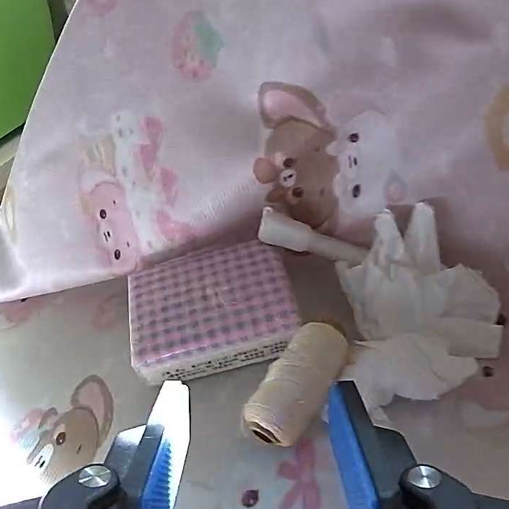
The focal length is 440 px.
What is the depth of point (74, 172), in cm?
20.8
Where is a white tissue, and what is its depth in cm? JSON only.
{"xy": [425, 317], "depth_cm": 17.0}
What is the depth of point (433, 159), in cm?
15.7
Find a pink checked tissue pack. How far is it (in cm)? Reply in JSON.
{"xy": [209, 311], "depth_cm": 18.5}
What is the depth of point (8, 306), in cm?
25.3
